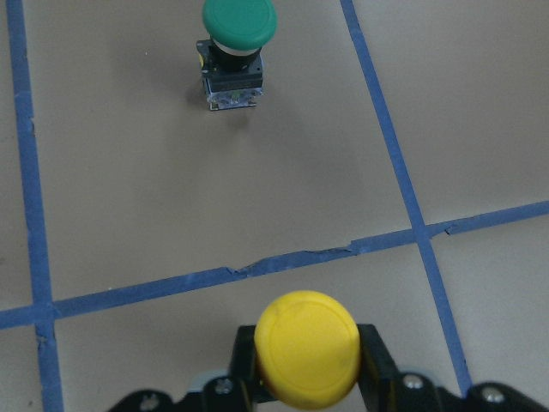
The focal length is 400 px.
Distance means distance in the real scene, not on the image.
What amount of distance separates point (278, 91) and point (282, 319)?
0.601 feet

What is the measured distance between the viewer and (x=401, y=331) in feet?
0.838

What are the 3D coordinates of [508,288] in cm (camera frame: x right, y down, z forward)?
(16.1, 5.7, 27.6)

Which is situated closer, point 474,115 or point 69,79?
point 69,79

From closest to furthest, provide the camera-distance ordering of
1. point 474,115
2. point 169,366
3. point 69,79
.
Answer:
point 169,366
point 69,79
point 474,115

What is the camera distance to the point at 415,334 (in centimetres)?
25.7

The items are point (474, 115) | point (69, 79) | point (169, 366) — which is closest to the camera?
point (169, 366)

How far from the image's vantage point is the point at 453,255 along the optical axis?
0.275 metres

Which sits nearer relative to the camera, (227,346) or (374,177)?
(227,346)

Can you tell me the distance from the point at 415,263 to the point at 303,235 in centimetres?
7.9

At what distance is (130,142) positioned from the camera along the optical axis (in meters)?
0.254

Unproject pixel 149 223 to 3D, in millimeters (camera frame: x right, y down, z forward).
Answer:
(-77, 11, 244)

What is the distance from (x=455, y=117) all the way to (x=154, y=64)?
0.731 ft

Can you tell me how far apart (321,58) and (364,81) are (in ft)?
0.119

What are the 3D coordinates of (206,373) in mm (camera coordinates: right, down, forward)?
(-40, 96, 229)

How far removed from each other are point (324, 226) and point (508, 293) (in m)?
0.137

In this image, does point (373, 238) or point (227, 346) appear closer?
point (227, 346)

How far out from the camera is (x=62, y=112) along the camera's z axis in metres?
0.251

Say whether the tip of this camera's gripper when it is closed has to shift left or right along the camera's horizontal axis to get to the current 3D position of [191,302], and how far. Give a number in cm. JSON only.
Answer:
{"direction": "left", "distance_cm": 6.2}

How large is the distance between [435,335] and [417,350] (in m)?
0.016

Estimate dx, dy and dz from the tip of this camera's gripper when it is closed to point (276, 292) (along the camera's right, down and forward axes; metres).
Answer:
(-0.012, -0.004, 0.088)

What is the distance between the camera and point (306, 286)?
25.2 cm

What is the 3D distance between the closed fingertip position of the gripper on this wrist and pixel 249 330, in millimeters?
25

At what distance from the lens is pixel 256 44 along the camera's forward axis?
20.4 cm

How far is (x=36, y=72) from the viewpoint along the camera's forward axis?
25.4 cm

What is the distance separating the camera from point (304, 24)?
0.298 metres

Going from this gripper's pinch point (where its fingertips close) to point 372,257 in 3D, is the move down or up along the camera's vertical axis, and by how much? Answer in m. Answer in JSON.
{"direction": "up", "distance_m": 0.023}
